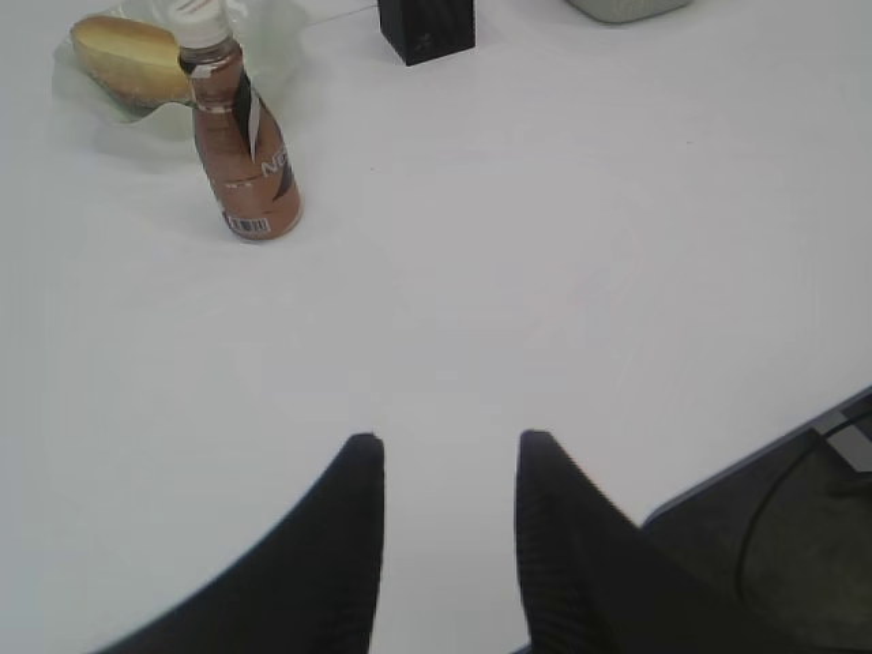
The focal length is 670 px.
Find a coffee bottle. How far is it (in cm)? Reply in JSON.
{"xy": [237, 135], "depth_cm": 43.0}
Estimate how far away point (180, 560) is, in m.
0.355
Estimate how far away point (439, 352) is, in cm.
42.9
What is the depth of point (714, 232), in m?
0.483
